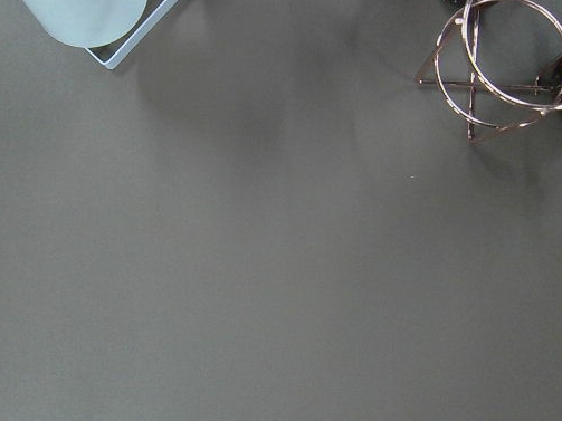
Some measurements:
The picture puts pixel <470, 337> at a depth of 0.394 meters.
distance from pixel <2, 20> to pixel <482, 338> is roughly 0.453 meters
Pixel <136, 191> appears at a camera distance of 0.404 meters.
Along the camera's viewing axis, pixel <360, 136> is 0.401 meters out.
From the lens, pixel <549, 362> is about 0.392 meters away.
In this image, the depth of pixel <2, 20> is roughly 0.412 meters.
